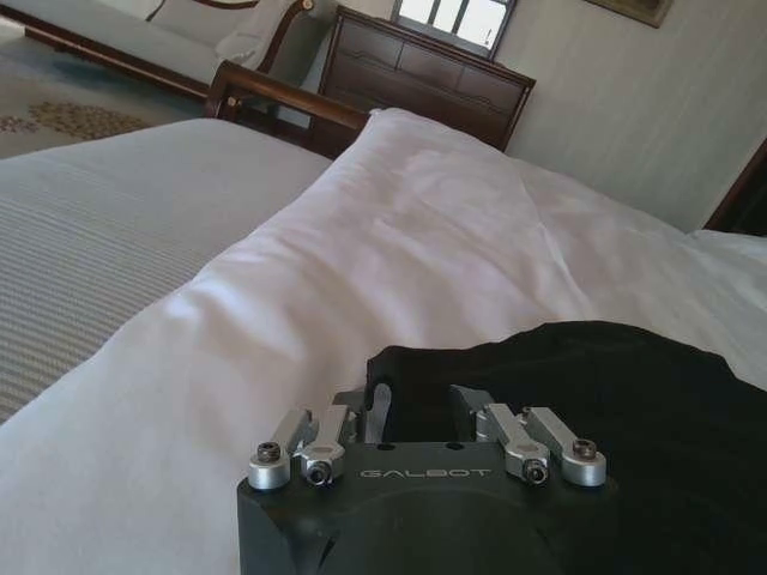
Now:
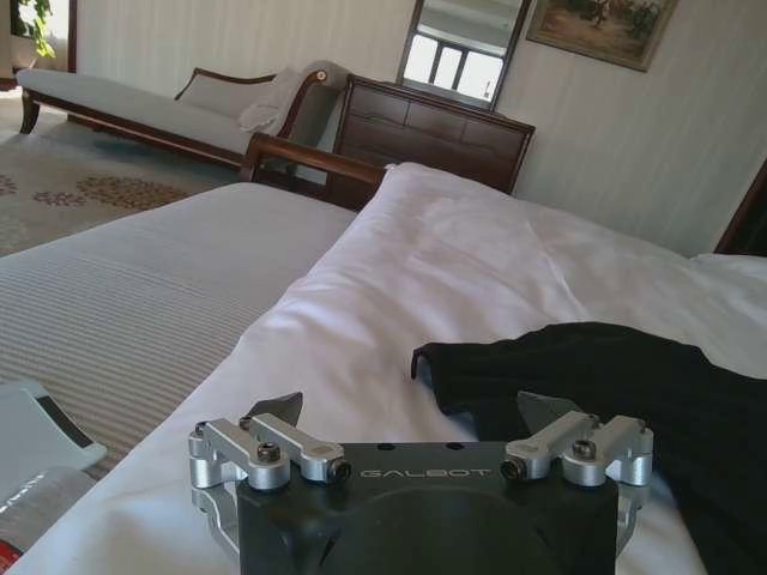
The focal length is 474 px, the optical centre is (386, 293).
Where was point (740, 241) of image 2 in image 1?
[733, 214]
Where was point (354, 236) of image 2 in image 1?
[314, 190]
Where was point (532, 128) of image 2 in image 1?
[532, 82]
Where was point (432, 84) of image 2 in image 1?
[430, 25]
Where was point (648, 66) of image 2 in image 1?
[661, 22]
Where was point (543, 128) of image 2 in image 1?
[543, 82]
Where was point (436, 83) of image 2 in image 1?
[435, 24]
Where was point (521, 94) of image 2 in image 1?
[524, 43]
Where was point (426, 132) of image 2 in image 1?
[419, 78]
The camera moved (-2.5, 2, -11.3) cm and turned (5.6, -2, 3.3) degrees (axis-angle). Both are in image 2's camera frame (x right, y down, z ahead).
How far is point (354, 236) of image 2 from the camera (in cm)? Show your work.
Match in image 1: (314, 190)
Lens distortion: small
Corrected for the turn = (314, 190) rotated by (-5.6, 2, -3.3) degrees = (327, 242)
Disparity in x = 327 - 354 = -27 px
Pixels from centre = 327 - 386 = -59 px
Depth = (focal length · move right - pixels from centre · move ahead) / disparity = (474 · (-2.5) - (-59) · (-11.3)) / (-27) = (-1185 - 666.7) / (-27) = -1851.7 / (-27) = 68.6 cm
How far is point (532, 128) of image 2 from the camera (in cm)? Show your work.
Match in image 1: (532, 82)
Lens distortion: small
Corrected for the turn = (532, 82) rotated by (-5.6, 2, -3.3) degrees = (534, 125)
Disparity in y = 125 - 128 = -3 px, too small to triangulate
Depth by eye ≈ 279.8 cm
